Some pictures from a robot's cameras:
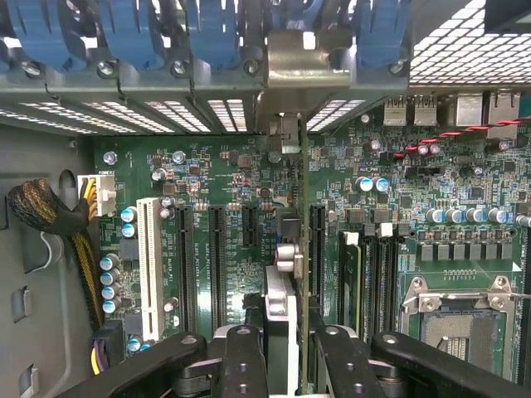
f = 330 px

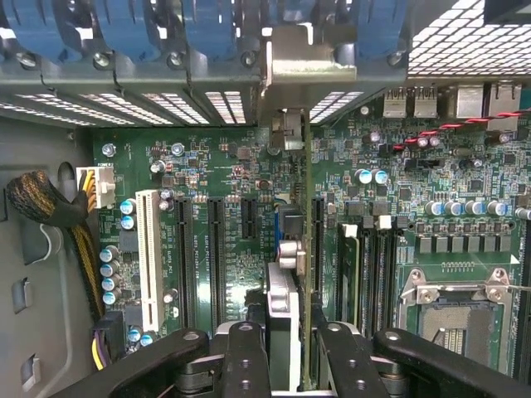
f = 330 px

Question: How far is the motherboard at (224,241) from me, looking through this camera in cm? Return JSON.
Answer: {"answer_cm": 20.6}

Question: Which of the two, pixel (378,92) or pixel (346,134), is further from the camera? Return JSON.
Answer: {"answer": "pixel (346,134)"}

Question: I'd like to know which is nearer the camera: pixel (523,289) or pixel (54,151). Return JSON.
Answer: {"answer": "pixel (54,151)"}

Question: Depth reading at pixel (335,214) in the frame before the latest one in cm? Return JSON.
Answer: {"answer_cm": 20.5}

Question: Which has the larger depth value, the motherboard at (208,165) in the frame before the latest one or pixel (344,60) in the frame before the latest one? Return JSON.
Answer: {"answer": "motherboard at (208,165) in the frame before the latest one"}

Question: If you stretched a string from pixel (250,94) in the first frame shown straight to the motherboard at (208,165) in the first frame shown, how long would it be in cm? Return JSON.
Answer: {"answer_cm": 10.6}

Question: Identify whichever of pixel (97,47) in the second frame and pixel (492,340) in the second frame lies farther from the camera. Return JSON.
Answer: {"answer": "pixel (492,340) in the second frame"}

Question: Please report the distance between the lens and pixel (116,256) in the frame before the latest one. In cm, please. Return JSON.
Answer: {"answer_cm": 20.4}

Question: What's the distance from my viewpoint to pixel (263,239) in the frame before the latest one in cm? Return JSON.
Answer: {"answer_cm": 20.5}

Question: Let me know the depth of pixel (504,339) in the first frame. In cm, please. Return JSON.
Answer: {"answer_cm": 21.6}

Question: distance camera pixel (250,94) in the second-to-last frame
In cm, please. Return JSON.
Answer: {"answer_cm": 10.0}

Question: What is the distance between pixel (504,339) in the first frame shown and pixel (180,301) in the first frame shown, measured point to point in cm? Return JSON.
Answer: {"answer_cm": 21.5}

